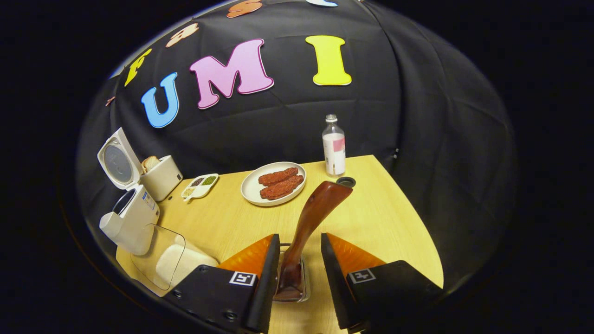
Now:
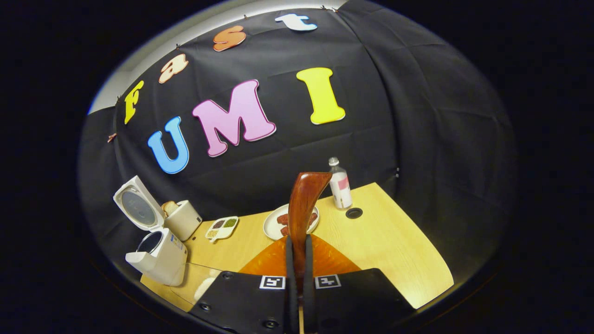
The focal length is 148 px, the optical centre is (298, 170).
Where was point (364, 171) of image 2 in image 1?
[362, 142]
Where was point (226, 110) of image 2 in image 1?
[224, 64]
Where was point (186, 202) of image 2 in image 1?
[168, 157]
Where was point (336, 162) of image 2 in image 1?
[334, 119]
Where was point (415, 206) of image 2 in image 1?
[407, 192]
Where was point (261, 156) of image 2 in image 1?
[253, 111]
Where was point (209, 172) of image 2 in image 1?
[196, 125]
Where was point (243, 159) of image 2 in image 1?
[234, 112]
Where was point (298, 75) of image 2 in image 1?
[307, 39]
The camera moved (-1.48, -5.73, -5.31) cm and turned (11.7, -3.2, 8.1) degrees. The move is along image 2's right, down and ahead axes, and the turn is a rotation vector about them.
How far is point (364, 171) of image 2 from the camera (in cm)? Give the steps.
In image 1: (362, 142)
Lens distortion: small
Without the rotation = (362, 142) rotated by (-11.7, 3.2, -8.1) degrees = (368, 163)
Parallax in y = 163 - 171 = -8 px, too small to triangulate
Depth ≈ 67.6 cm
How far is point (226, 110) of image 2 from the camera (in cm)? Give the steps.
In image 1: (224, 64)
Lens distortion: too large to triangulate
Depth ≈ 55.2 cm
